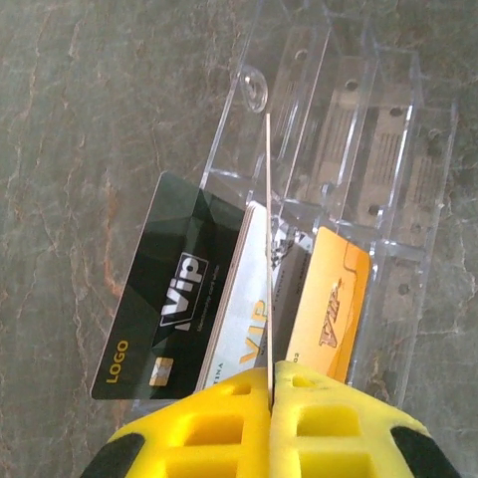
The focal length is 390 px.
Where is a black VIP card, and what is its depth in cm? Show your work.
Location: (169, 303)
Endpoints: (140, 397), (206, 192)
Apparent size = sqrt((206 - 140)**2 + (397 - 192)**2) = 215 px
Actual size ~ 8.5 cm
Depth = focal length * actual size / apparent size = 390 * 8.5 / 215 = 15.4 cm
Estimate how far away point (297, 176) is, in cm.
26.0
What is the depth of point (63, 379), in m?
0.267
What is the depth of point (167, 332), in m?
0.156
